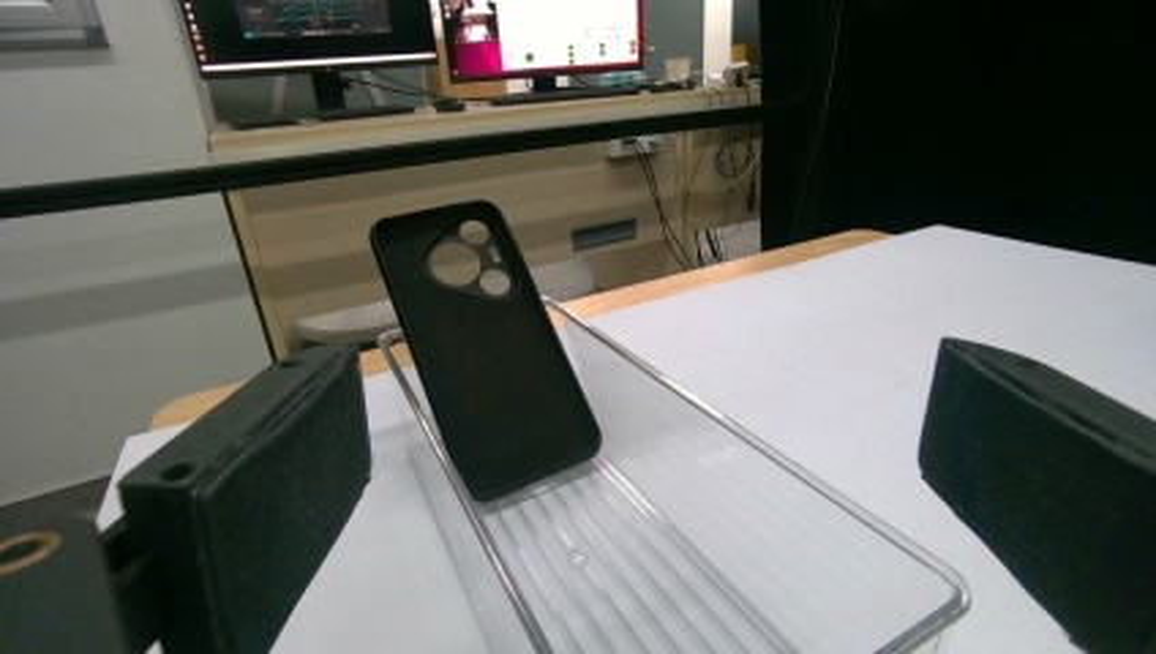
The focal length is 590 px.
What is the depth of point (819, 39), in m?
1.398
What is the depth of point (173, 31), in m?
1.107
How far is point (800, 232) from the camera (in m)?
1.573
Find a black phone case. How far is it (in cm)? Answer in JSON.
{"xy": [486, 350], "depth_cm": 31.9}
